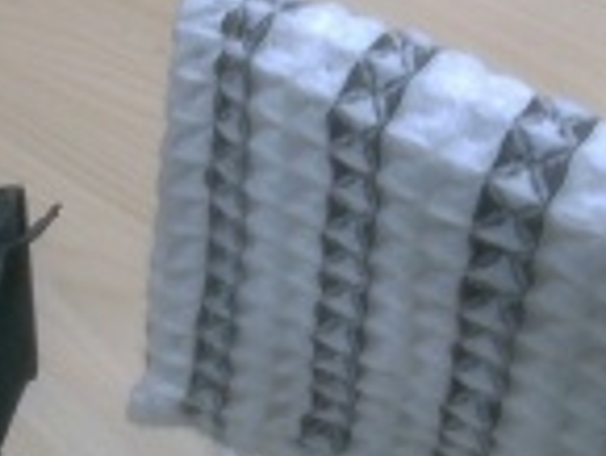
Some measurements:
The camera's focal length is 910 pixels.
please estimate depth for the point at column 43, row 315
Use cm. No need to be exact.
It's about 39 centimetres away.
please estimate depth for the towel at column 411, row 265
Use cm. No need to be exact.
It's about 18 centimetres away.
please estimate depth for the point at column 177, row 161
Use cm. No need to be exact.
It's about 21 centimetres away.
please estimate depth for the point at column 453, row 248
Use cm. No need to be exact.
It's about 17 centimetres away.
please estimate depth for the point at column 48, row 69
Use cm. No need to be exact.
It's about 51 centimetres away.
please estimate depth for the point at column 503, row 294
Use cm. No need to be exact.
It's about 17 centimetres away.
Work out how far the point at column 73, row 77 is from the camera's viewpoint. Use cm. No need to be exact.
That's 50 centimetres.
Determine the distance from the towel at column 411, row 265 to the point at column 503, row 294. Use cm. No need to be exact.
About 2 centimetres.
